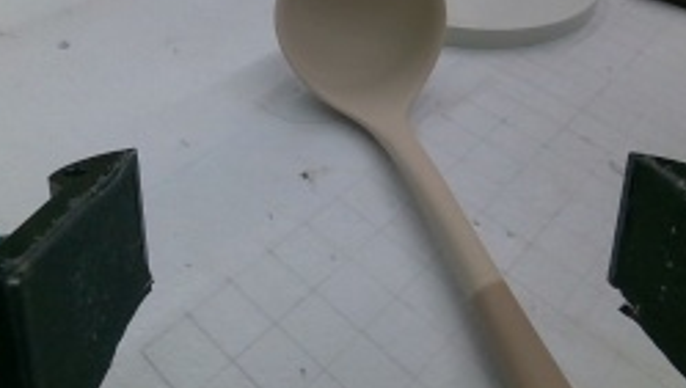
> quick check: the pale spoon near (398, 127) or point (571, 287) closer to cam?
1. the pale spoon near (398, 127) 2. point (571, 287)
2
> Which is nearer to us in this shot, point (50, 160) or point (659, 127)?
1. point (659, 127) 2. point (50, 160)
2
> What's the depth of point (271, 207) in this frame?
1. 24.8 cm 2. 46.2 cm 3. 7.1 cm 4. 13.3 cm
1
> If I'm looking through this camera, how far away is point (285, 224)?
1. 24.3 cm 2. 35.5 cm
1
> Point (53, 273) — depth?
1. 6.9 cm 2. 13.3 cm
1
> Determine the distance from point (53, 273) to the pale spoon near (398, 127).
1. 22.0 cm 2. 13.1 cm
1
